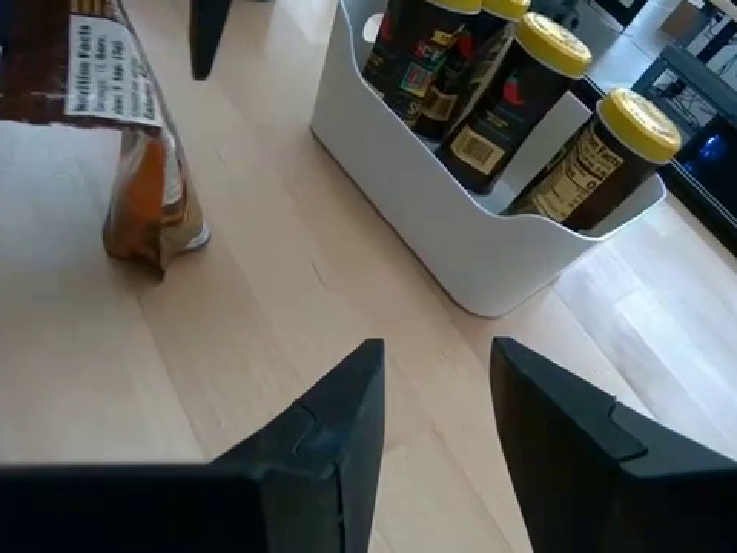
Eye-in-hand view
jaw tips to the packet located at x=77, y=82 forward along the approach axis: 2 in.
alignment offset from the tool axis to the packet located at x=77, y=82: Left 4 in, then up 2 in.
